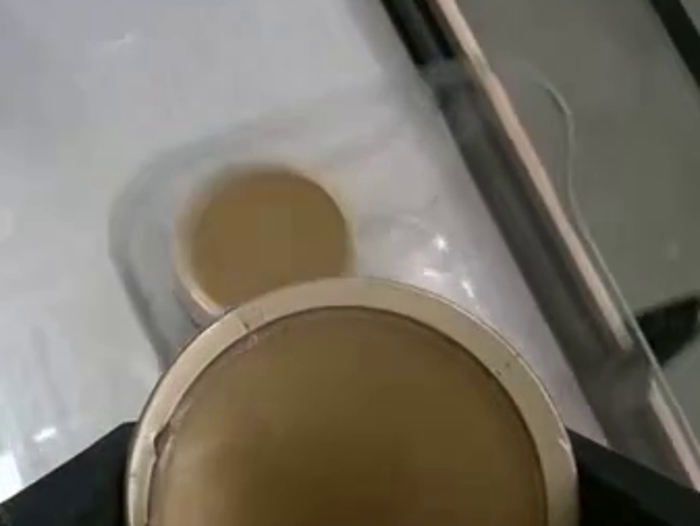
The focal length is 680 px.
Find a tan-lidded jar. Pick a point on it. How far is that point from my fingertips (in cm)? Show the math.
Where the fingertips would meet: at (352, 463), depth ~ 10.9 cm
Tan-lidded jar: at (354, 495), depth ~ 8.7 cm
Ahead = object depth - fingertip depth = 8.7 - 10.9 = -2.2 cm
Right of the fingertips ~ -0.2 cm
Down from the fingertips ~ 0.1 cm
Distance = sqrt(ahead**2 + right**2 + down**2) = sqrt((-2.2)**2 + (-0.2)**2 + 0.1**2) = 2.2 cm
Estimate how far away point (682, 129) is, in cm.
140.8
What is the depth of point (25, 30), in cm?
34.7
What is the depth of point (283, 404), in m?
0.09
